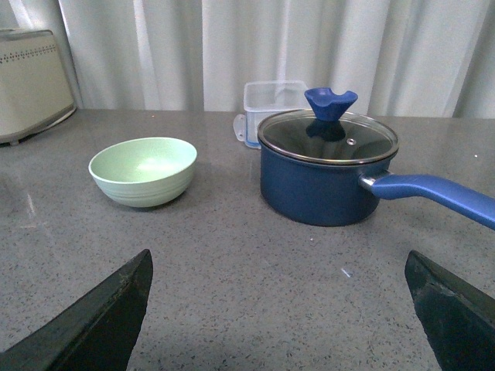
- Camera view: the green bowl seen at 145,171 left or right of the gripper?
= left
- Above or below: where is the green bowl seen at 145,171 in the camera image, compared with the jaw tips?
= above
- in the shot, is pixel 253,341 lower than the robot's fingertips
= yes
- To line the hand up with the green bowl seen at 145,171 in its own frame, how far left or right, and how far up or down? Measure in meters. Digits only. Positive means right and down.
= (-0.161, 0.136)
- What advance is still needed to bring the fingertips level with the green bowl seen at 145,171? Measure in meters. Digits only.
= 0.330
